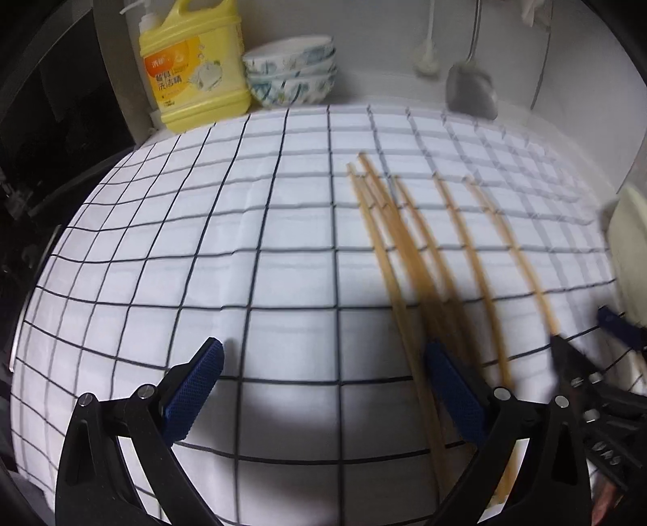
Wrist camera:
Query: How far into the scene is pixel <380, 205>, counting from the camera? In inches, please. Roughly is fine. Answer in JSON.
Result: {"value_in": 7}
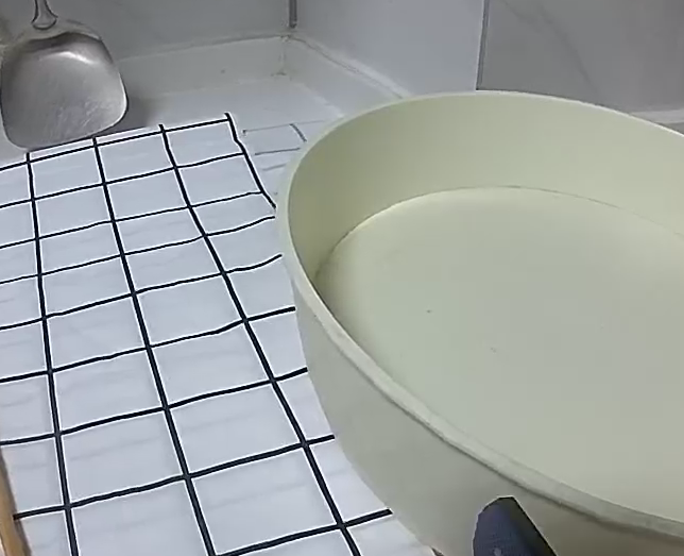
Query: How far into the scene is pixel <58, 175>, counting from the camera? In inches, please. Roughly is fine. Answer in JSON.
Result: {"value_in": 16}
